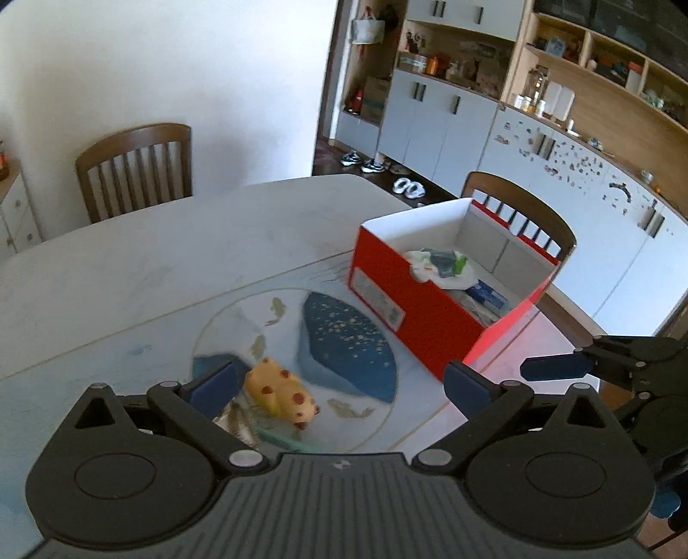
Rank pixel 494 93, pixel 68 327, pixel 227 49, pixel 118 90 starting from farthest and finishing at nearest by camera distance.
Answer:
pixel 494 93 → pixel 227 49 → pixel 118 90 → pixel 68 327

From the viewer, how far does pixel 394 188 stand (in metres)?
2.510

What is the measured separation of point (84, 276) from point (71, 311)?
0.077 metres

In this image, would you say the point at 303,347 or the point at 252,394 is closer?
the point at 252,394

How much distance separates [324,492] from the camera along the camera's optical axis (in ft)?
0.163

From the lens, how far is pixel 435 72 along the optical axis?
214.1 cm

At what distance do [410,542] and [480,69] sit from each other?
8.877 feet

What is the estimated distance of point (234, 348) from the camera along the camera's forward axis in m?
0.373

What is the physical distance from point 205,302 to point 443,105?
230.1cm

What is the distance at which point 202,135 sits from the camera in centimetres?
109.4

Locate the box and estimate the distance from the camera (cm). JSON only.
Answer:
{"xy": [424, 311], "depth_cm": 37.1}

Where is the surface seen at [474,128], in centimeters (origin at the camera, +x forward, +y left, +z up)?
(190.5, -92.9, 109.6)

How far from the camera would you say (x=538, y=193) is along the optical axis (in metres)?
1.713

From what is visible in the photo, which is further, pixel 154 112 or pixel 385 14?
pixel 385 14

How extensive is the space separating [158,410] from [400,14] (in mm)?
3374

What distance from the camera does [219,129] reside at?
1.125 m

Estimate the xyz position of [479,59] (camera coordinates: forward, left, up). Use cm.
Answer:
(188.2, -109.0, 178.4)

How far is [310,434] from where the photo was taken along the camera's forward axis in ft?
1.018
